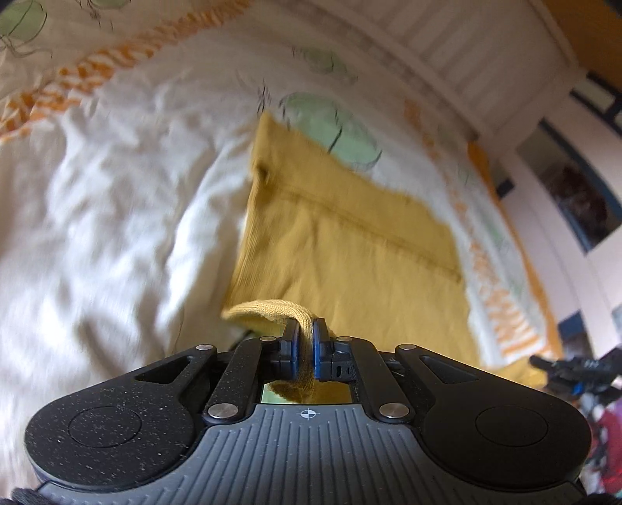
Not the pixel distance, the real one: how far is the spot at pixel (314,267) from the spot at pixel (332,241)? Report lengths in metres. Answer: 0.054 metres.
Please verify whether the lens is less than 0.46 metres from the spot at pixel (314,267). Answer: Yes.
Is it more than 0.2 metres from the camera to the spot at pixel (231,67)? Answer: Yes.
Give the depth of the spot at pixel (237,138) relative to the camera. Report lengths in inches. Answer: 13.6 inches.
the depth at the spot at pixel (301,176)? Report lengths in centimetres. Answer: 36.7 centimetres.
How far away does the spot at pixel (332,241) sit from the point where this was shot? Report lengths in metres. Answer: 0.338 metres.
